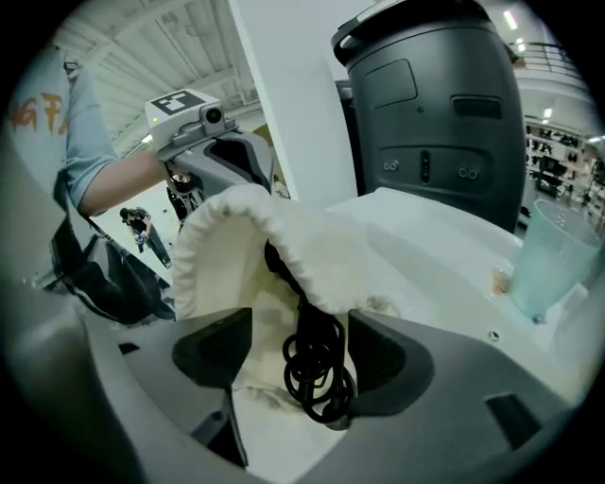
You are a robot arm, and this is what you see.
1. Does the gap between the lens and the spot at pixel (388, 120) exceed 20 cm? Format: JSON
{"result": true}
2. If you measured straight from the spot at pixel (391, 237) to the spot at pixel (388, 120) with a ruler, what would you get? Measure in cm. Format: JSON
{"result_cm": 38.2}
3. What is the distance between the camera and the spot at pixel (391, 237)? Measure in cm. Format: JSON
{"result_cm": 21.5}
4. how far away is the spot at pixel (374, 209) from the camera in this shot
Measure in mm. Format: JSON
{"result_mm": 292}
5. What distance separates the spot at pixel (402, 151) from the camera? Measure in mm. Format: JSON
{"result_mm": 334}
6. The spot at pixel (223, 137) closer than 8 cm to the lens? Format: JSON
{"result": false}
